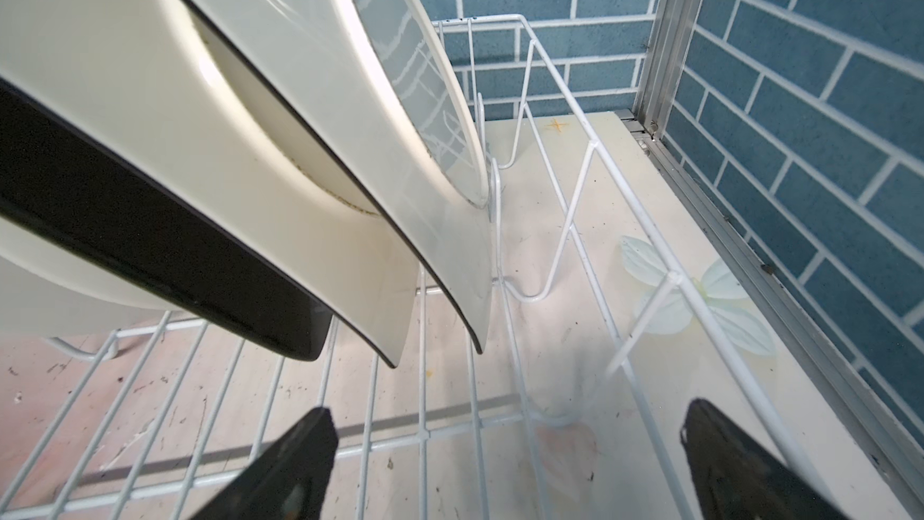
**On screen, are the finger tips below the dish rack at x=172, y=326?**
Yes.

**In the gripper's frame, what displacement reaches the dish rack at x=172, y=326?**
218 millimetres to the left / 79 millimetres down / 115 millimetres forward.

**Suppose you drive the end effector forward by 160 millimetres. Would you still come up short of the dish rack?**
No.

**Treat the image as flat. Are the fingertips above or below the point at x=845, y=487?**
Above.

